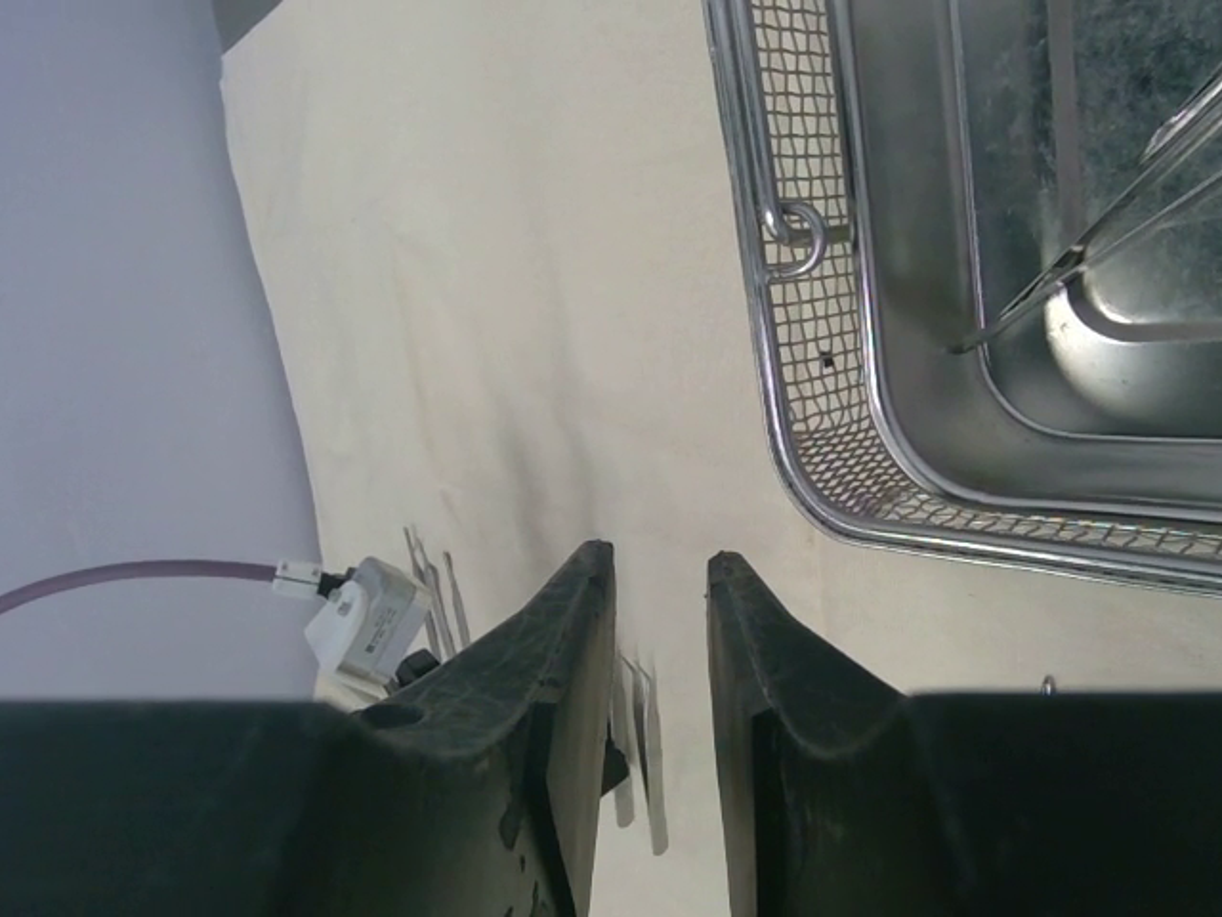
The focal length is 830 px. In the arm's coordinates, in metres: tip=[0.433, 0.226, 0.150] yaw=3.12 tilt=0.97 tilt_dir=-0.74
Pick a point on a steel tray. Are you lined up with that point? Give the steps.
Steel tray: at (865, 459)
Spot straight below the gripper: (897, 480)
Offset right in the image ≈ -0.009 m
Offset up in the image ≈ 0.003 m
Image right, in the arm's axes = (cos(yaw), sin(yaw)) = (cos(3.12), sin(3.12)) = (-1.000, 0.022)
Image up, in the arm's axes = (-sin(yaw), cos(yaw)) = (-0.022, -1.000)
Move = offset right × image right + offset up × image up = -0.009 × (-1.000, 0.022) + 0.003 × (-0.022, -1.000) = (0.009, -0.003) m
New position = tip + move = (0.433, 0.226) + (0.009, -0.003) = (0.442, 0.223) m
Length of the move = √(0.009² + (-0.003)²) = 0.009 m
Lined up (within 0.02 m)? 0.009 < 0.02, so yes
